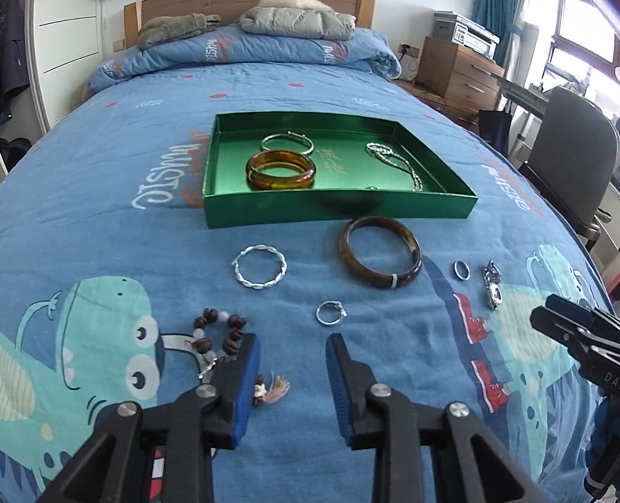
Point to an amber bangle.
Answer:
(279,180)

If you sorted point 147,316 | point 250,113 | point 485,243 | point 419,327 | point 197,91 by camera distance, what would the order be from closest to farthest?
point 147,316
point 419,327
point 485,243
point 250,113
point 197,91

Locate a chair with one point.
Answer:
(575, 151)

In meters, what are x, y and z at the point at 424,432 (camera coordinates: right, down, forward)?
(0.036, 0.054, 0.061)

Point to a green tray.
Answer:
[340, 214]

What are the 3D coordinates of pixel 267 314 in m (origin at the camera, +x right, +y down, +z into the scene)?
(-0.030, 0.044, 0.181)

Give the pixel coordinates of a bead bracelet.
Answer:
(234, 320)

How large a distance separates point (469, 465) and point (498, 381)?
0.176 m

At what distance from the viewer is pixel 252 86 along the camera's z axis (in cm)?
61.3

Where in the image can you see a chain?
[401,164]

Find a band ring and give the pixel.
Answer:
(459, 270)

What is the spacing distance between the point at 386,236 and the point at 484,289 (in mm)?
116

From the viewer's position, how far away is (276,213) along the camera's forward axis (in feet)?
0.751

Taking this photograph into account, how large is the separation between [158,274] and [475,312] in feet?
0.895

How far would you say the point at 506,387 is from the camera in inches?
6.19

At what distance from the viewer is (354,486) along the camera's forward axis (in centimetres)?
11.1

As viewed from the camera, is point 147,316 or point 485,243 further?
point 485,243

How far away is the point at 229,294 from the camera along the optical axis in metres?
0.187

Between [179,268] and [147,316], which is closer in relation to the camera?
[147,316]

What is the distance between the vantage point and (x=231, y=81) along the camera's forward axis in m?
0.662

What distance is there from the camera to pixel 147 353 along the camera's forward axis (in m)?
0.148

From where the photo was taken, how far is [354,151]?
360 mm

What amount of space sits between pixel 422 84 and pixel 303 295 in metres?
2.042
